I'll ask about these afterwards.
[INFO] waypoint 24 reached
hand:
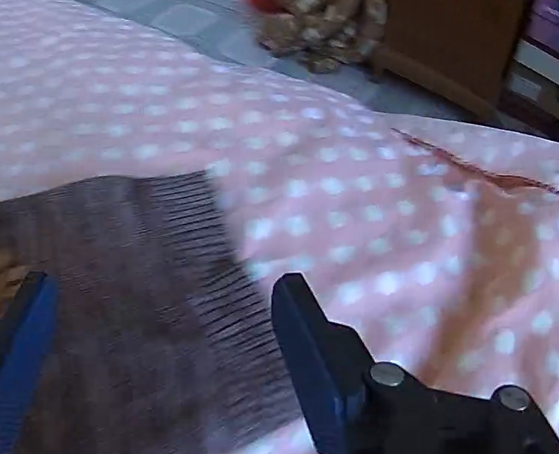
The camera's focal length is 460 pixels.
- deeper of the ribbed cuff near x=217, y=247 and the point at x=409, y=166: The point at x=409, y=166.
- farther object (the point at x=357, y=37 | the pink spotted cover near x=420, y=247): The point at x=357, y=37.
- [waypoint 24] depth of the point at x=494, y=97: 101 cm.
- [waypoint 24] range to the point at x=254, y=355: 15 cm.
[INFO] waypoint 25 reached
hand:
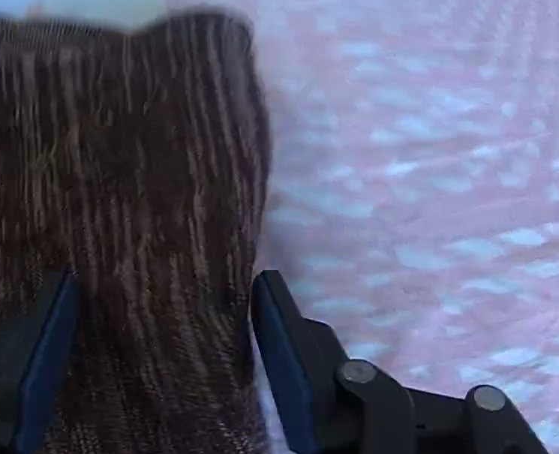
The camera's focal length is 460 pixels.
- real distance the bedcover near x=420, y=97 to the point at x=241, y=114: 8 cm.
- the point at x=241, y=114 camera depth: 12 cm.
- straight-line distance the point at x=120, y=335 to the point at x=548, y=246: 15 cm.
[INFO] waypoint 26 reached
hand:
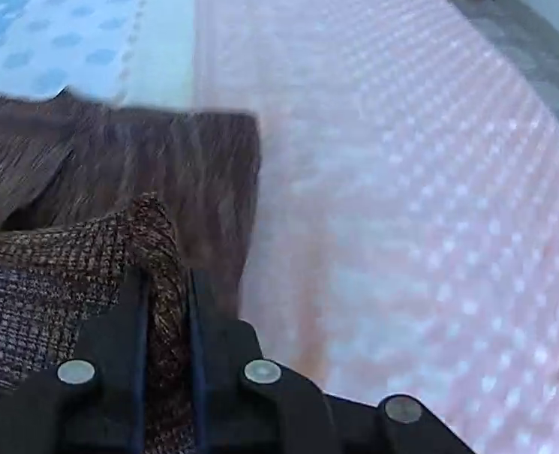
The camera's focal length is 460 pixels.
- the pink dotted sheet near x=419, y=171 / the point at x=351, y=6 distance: 28 cm.
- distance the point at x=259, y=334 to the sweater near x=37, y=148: 19 cm.
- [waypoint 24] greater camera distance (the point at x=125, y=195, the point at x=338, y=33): The point at x=338, y=33.
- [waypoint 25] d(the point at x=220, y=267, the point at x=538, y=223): 12 cm.
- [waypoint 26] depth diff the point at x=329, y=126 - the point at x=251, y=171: 5 cm.
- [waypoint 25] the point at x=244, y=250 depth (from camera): 11 cm.
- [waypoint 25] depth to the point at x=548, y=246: 15 cm.
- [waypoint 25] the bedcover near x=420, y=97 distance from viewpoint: 17 cm.
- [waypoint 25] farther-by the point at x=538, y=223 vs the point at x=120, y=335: 6 cm.
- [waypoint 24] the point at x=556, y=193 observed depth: 22 cm.
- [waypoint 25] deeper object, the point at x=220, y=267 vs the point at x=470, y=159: The point at x=470, y=159.
